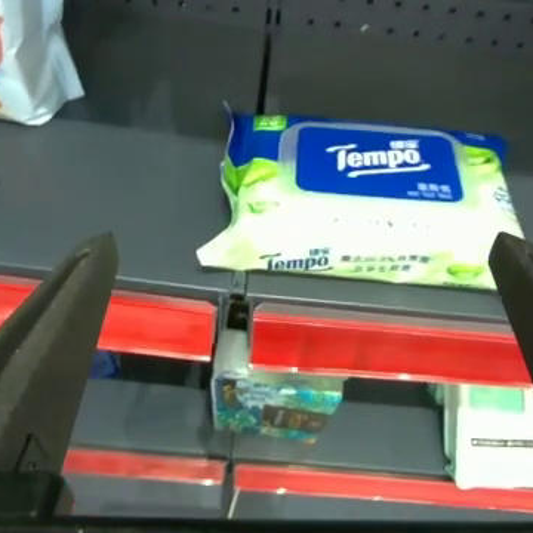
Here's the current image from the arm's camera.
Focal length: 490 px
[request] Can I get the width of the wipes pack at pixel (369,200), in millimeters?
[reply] 100 mm
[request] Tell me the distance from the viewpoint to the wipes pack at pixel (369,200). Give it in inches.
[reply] 11 in
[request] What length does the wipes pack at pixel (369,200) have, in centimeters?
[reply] 17 cm
